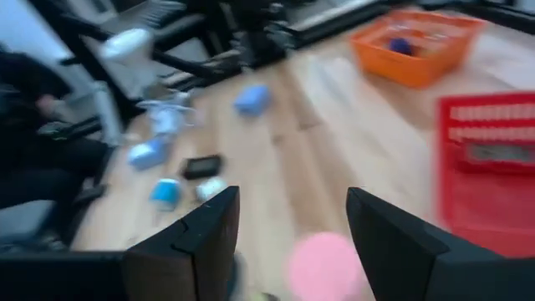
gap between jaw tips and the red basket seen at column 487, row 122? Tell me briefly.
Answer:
The separation between the fingertips and the red basket seen at column 487, row 122 measures 10.5in.
